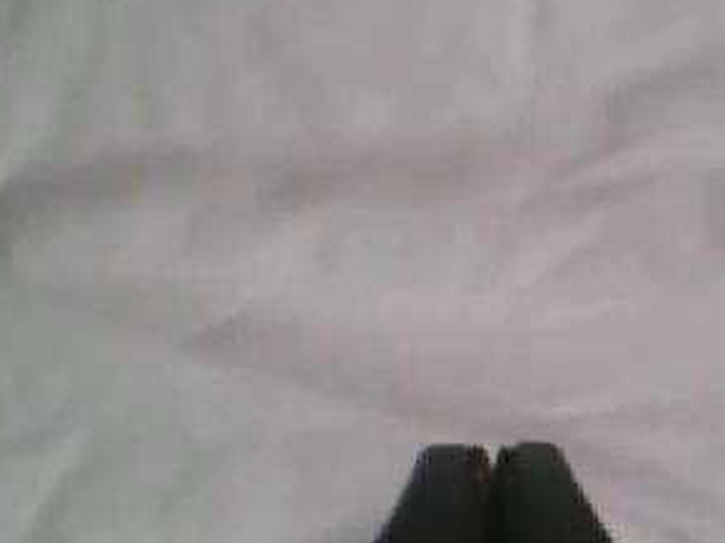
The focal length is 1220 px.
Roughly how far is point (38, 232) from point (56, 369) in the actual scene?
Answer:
3.1 centimeters
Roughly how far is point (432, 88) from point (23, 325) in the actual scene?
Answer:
10.9 centimeters
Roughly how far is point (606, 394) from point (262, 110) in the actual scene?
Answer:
9.4 centimeters
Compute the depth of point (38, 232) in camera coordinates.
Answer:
28.7 centimeters
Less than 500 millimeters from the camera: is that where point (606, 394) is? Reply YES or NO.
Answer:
YES
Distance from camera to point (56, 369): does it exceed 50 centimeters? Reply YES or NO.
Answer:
NO
